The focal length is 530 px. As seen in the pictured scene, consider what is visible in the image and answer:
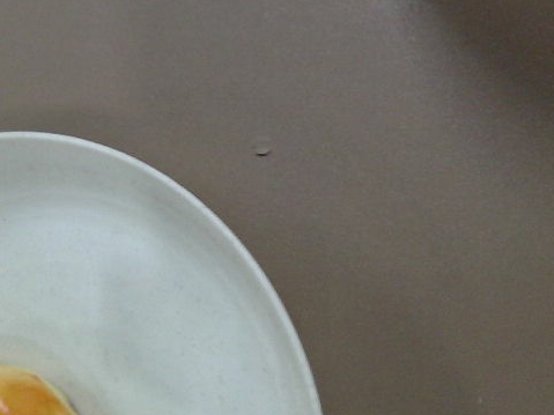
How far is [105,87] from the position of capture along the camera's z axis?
0.186 meters

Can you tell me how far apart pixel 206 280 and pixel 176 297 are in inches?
0.48

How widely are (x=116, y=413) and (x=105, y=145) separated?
3.55 inches

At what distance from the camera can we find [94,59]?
0.186 m

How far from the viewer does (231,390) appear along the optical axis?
6.69 inches

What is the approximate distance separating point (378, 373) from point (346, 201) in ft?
0.180

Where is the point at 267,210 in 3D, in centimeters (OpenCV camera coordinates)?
(-0.3, 0.1, 17.6)

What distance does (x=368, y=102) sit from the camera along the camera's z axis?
6.69 inches

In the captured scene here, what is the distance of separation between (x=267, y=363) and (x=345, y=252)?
0.042m

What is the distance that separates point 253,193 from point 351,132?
3.7 cm

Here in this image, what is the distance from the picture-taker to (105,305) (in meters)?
0.179

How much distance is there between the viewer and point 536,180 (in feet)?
0.530

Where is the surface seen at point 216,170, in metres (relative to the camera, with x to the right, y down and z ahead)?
(-0.020, -0.012, 0.179)

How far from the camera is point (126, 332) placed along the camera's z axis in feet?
0.586

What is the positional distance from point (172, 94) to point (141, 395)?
0.331 feet

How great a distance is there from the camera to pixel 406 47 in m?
0.168

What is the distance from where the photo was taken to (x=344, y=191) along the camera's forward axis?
17.1 centimetres

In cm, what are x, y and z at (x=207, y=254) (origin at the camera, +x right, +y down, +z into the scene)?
(-2.2, 1.5, 16.9)
